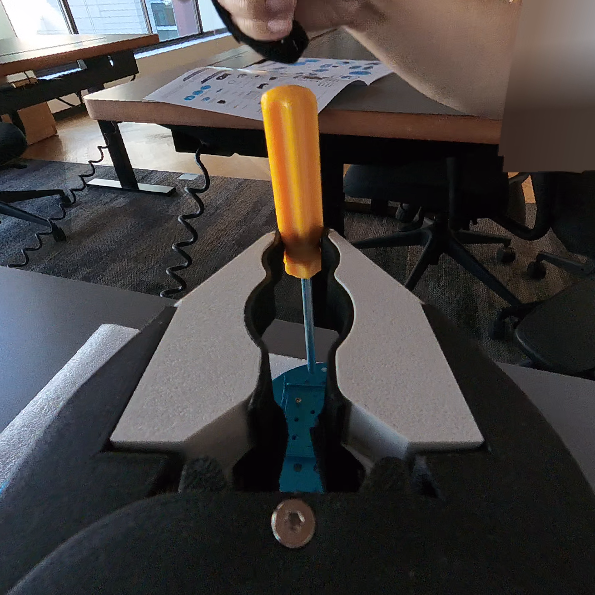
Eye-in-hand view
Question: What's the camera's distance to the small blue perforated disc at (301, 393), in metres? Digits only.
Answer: 0.218

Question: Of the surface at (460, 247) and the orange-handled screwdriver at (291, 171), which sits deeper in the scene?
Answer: surface at (460, 247)

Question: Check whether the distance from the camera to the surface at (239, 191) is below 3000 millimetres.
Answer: yes

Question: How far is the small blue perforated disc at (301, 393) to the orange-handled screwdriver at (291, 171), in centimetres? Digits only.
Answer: 14.2

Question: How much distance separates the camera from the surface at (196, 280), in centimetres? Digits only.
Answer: 144.5

